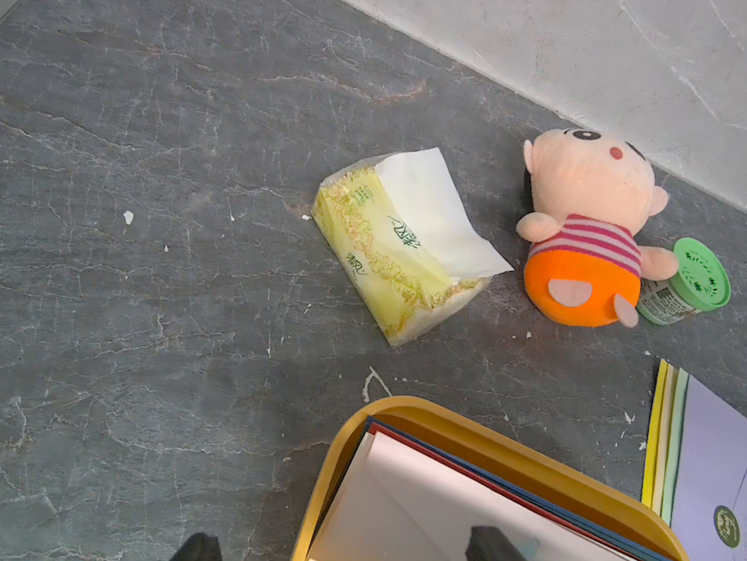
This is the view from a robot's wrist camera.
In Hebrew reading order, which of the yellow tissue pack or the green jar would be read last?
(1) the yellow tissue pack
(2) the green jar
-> 1
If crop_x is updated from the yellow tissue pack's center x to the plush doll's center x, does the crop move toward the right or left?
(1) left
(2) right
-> 2
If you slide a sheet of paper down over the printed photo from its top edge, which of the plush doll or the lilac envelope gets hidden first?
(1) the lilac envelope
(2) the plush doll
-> 2
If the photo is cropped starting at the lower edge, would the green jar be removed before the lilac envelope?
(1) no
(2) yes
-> 1
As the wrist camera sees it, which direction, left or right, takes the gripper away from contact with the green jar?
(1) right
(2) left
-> 2
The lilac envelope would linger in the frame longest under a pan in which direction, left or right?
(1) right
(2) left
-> 1
